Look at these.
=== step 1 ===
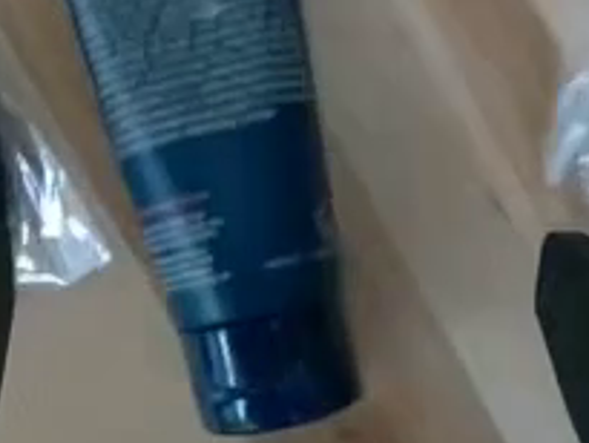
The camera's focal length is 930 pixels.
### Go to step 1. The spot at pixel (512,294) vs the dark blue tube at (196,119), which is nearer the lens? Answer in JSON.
{"estimate": "dark blue tube at (196,119)"}

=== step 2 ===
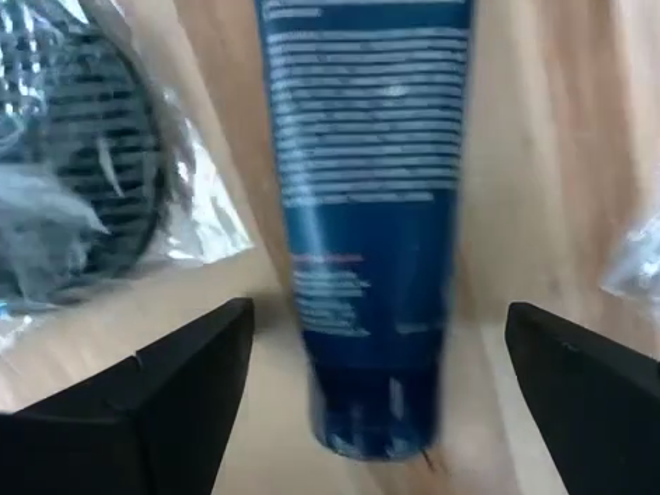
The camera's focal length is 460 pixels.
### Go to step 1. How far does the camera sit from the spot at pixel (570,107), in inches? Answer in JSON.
{"estimate_in": 6.7}

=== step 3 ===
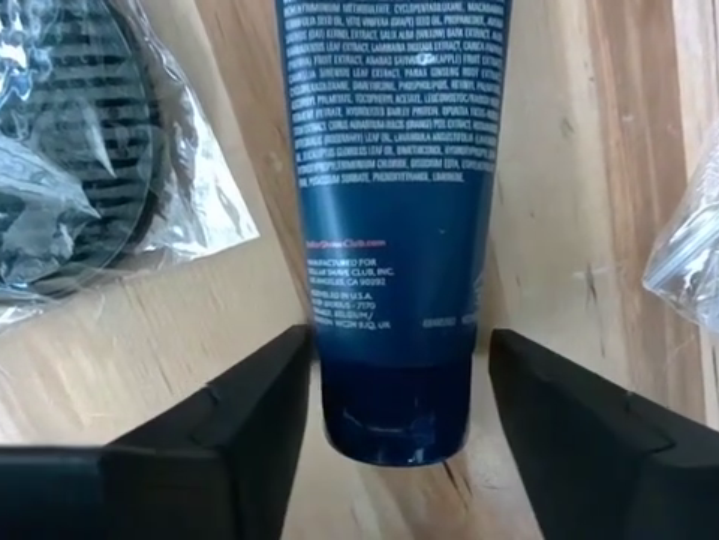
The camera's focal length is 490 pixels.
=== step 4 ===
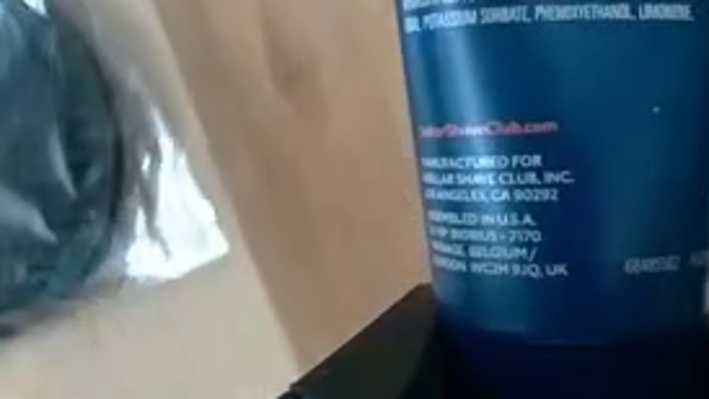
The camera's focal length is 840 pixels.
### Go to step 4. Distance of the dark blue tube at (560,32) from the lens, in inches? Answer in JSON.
{"estimate_in": 2.9}

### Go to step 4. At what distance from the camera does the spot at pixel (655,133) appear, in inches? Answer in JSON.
{"estimate_in": 3.0}

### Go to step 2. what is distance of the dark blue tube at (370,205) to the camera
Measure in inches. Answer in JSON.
{"estimate_in": 3.3}

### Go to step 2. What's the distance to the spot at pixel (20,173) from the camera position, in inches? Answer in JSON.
{"estimate_in": 3.5}

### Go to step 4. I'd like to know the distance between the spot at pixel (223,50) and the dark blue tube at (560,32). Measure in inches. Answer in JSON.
{"estimate_in": 3.7}

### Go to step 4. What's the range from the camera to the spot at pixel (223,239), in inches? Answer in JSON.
{"estimate_in": 6.3}

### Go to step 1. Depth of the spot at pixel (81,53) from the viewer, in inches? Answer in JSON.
{"estimate_in": 6.6}

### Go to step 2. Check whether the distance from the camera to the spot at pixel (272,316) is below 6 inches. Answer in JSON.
{"estimate": true}

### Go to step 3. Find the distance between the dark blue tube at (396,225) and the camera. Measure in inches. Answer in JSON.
{"estimate_in": 3.1}

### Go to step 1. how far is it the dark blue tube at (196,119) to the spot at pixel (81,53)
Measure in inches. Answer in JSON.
{"estimate_in": 1.2}

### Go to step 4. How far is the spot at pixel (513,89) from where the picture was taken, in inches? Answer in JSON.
{"estimate_in": 3.0}

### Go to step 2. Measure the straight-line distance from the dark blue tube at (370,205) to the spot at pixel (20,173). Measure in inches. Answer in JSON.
{"estimate_in": 2.7}

